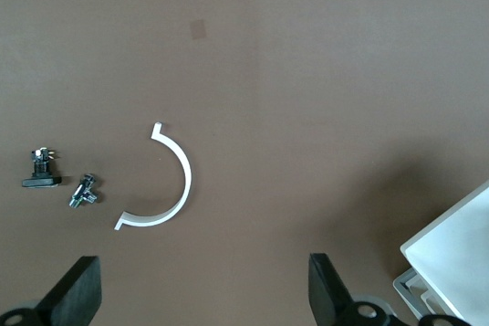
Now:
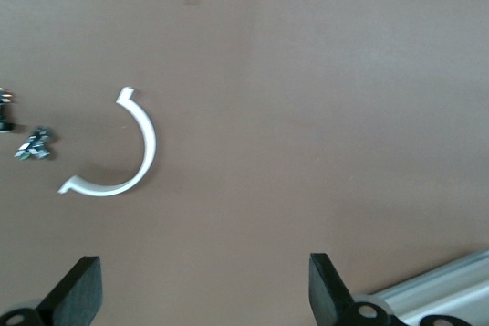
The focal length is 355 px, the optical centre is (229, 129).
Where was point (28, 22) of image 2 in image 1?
[58, 84]
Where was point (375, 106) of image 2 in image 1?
[381, 93]
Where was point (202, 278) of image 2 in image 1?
[257, 283]
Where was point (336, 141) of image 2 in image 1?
[352, 131]
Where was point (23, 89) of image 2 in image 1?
[63, 144]
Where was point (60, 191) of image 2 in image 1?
[114, 229]
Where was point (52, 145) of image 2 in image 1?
[99, 189]
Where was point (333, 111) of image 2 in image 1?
[344, 106]
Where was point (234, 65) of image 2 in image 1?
[247, 83]
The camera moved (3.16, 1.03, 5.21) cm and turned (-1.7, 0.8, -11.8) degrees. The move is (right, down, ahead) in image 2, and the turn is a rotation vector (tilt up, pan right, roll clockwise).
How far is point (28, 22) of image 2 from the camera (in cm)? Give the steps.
Match in image 1: (58, 84)
Lens distortion: small
Without the rotation = (58, 84) rotated by (1.7, -0.8, 11.8) degrees = (65, 38)
Shift in x = 65 - 28 = 37 px
Pixels from centre = 65 - 229 = -164 px
Depth = (focal length * move right - pixels from centre * move ahead) / shift = (355 * 3.16 - (-164) * 5.21) / 37 = (1121.8 - (-854.44)) / 37 = 1976.24 / 37 = 53.4 cm
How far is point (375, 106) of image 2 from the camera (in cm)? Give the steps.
Match in image 1: (381, 93)
Lens distortion: small
Without the rotation = (381, 93) rotated by (1.7, -0.8, 11.8) degrees = (381, 114)
Shift in y = 114 - 106 = 8 px, too small to triangulate
Depth by eye: about 54.7 cm
